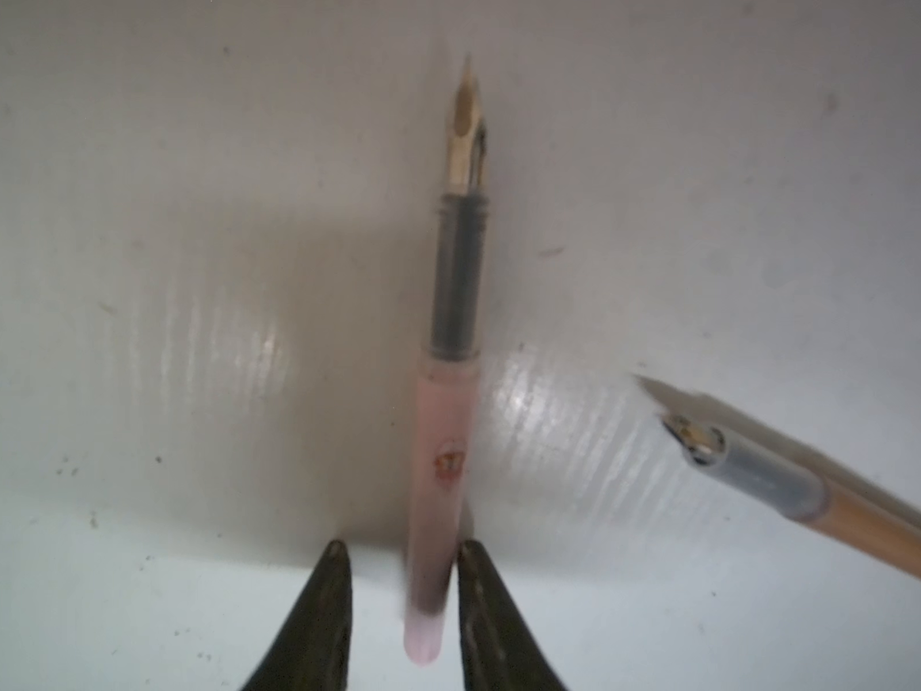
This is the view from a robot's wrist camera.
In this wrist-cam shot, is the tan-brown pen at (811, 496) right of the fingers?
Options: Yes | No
Yes
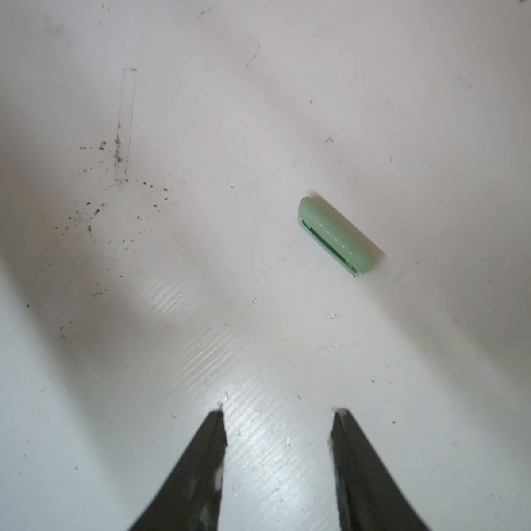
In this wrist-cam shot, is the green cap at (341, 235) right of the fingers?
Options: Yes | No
Yes
